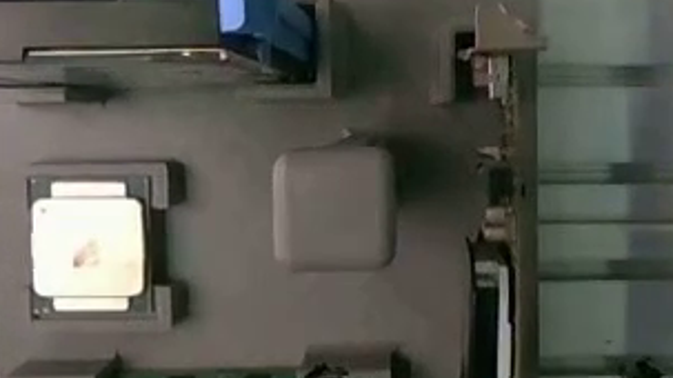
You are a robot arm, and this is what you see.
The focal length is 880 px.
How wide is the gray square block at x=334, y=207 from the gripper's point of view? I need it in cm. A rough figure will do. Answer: 3cm.
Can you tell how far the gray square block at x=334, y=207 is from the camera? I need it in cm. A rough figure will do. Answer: 21cm.
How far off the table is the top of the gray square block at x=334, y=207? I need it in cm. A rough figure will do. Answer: 15cm.
